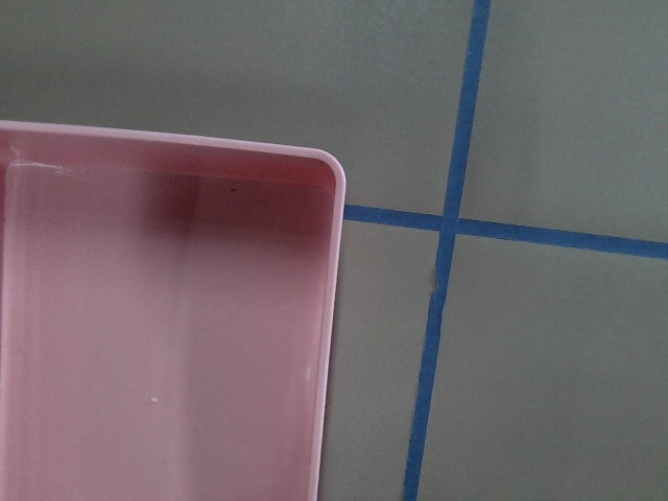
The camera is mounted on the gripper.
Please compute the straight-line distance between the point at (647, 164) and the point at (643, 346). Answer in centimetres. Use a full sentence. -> The estimated distance from the point at (643, 346) to the point at (647, 164) is 11.6 centimeters.
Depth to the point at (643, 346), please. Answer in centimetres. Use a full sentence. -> The point at (643, 346) appears at a camera distance of 31.1 centimeters.
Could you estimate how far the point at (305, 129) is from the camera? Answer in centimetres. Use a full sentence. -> The camera is separated from the point at (305, 129) by 31.2 centimeters.
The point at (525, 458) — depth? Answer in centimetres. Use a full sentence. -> Looking through the camera, the point at (525, 458) is about 32.1 centimeters away.
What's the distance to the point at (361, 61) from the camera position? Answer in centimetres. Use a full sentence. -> Measured from the camera, the point at (361, 61) is 30.7 centimeters away.
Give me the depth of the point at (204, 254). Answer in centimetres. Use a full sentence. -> The point at (204, 254) appears at a camera distance of 31.9 centimeters.
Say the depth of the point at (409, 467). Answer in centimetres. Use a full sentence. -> The point at (409, 467) appears at a camera distance of 32.6 centimeters.
